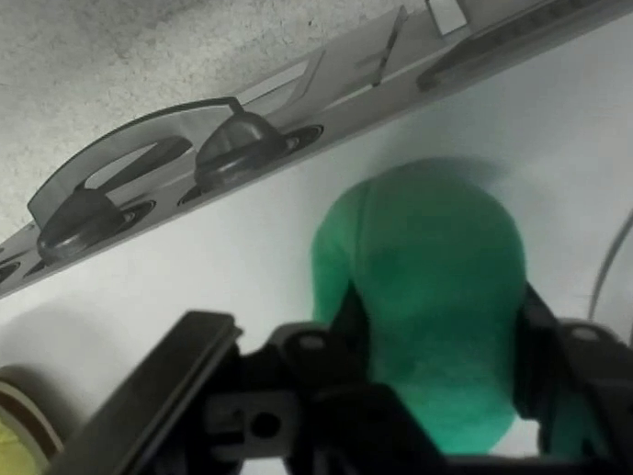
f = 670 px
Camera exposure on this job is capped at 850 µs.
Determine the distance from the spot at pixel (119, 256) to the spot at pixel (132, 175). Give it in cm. 12.4
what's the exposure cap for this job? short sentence The exposure cap is 850 µs.
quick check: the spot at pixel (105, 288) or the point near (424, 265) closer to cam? point near (424, 265)
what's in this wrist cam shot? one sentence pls A dark gripper is around a rounded green object over a white surface, with a grey panel with dark knob-like parts along the top left and part of a yellow item at the bottom left.
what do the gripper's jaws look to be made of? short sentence They look like dark plastic or metal.
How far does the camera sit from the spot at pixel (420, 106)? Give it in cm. 18.0
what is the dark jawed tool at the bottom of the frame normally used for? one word Gripping
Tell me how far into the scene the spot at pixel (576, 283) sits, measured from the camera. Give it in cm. 18.7
